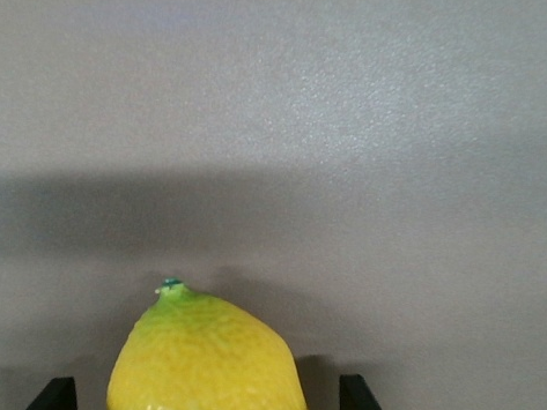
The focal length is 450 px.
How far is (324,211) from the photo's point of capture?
0.509ft

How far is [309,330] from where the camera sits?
0.523ft

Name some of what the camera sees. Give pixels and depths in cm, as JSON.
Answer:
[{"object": "lemon", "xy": [207, 404], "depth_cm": 10.6}]

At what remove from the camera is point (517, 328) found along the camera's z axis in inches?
6.47

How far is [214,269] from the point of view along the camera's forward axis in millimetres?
155

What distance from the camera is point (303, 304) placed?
15.8cm

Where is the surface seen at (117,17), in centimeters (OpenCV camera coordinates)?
(-5.1, -6.1, 14.4)

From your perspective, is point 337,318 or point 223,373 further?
point 337,318

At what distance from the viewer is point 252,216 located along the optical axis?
6.04 inches

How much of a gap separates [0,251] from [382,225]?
0.133m

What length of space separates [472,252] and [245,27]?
10.9cm

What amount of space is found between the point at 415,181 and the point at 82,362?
0.439 feet

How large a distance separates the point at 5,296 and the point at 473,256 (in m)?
0.166

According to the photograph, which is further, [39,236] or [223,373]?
[39,236]

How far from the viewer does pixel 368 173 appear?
0.155 metres

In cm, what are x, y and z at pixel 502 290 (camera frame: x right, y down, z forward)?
(8.0, 3.0, 16.2)

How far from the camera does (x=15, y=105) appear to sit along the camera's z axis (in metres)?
0.144
